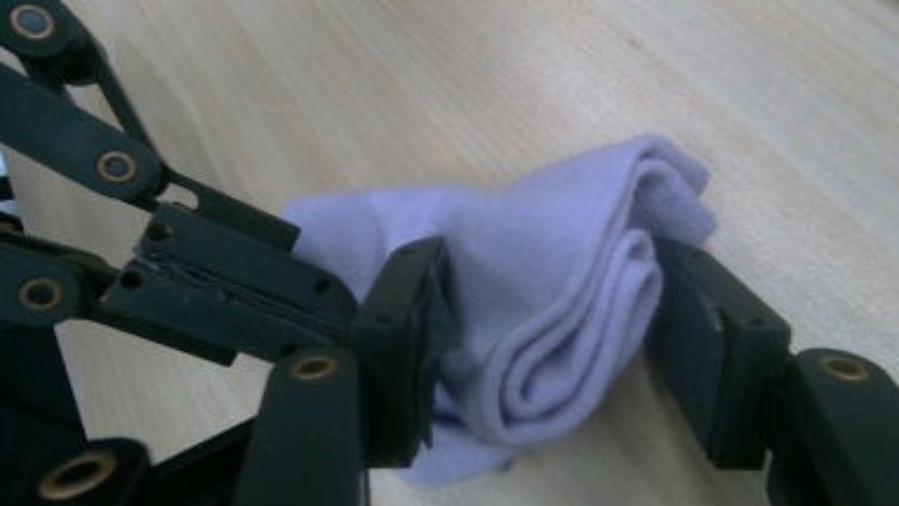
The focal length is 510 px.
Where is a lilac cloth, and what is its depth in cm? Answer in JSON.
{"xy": [556, 274], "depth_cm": 7.6}
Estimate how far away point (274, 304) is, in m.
0.09
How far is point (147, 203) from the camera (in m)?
0.08
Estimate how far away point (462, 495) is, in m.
0.12
